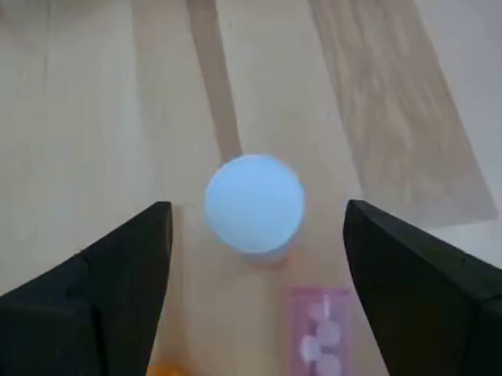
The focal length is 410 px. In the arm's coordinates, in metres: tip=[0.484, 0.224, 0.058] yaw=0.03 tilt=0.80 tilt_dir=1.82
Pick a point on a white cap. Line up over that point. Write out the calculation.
White cap: pixel (254, 204)
Where the gripper would land: (262, 220)
Offset right in the image ≈ -0.001 m
Offset up in the image ≈ 0.003 m
Image right, in the arm's axes = (cos(yaw), sin(yaw)) = (cos(0.03), sin(0.03)) = (1.000, 0.030)
Image up, in the arm's axes = (-sin(yaw), cos(yaw)) = (-0.030, 1.000)
Move = offset right * image right + offset up * image up = -0.001 * (1.000, 0.030) + 0.003 * (-0.030, 1.000) = (-0.001, 0.003) m
Target = tip + move = (0.484, 0.224) + (-0.001, 0.003) = (0.483, 0.227) m
Distance to move = sqrt((-0.001)^2 + 0.003^2) = 0.003 m
Lined up before the move (within 0.02 m)? 0.003 < 0.02, so yes
